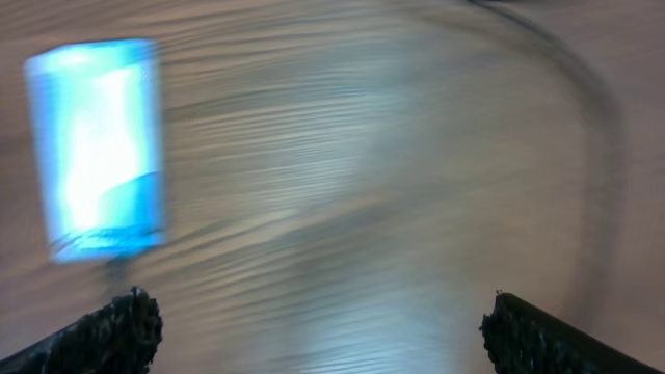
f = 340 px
* **forward TCP travel left to the phone near [94, 83]:** 19 cm
* **lateral correction for the phone near [94, 83]:** left by 18 cm
* **hand-cam up/down offset from the gripper axis to the phone near [94, 83]:** up by 4 cm
